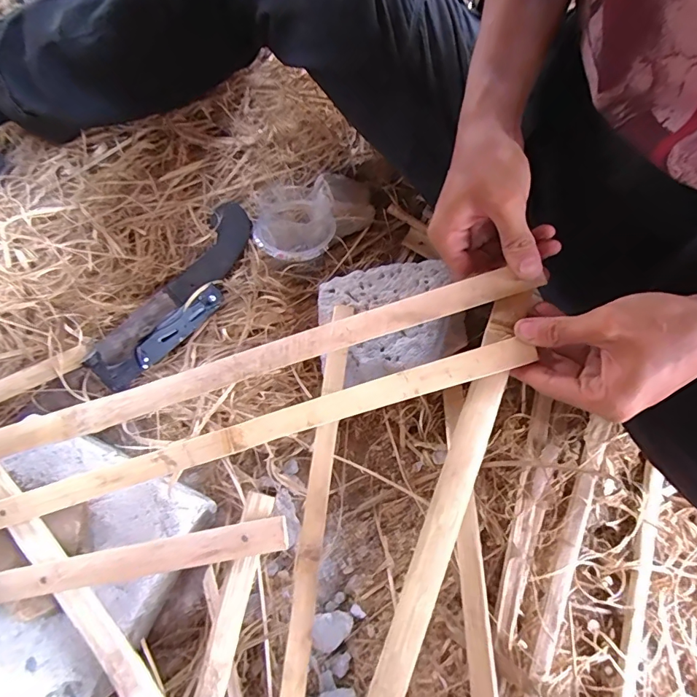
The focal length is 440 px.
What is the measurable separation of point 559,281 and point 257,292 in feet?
1.09

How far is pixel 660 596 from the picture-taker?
1.385 feet

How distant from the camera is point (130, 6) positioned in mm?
473

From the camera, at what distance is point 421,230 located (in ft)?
1.79

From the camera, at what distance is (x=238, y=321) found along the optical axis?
528mm

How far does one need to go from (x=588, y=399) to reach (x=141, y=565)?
0.34 m

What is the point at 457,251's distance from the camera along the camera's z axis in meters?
0.36

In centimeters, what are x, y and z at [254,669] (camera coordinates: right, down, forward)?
(-8.7, 29.7, 40.9)

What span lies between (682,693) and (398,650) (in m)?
0.30

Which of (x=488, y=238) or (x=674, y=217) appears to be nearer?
(x=674, y=217)

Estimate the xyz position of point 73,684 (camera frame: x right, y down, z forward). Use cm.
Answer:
(-21.8, 26.6, 35.0)

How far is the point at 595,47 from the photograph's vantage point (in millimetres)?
326

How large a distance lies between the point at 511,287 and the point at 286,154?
0.38 meters

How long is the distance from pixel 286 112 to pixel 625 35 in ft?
1.37

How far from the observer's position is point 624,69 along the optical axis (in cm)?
27.0

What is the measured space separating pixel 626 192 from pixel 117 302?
1.698ft

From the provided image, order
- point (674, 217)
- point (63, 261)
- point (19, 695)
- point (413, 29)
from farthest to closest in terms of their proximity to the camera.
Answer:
point (63, 261) > point (413, 29) > point (19, 695) > point (674, 217)

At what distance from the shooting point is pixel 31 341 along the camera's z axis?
50.0 centimetres

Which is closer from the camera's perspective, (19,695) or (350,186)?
(19,695)

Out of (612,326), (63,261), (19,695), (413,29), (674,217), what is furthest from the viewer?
(63,261)

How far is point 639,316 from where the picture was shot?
279mm

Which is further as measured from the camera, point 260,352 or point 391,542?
point 391,542

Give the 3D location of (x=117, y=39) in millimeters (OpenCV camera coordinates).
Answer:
(-252, -336, 482)
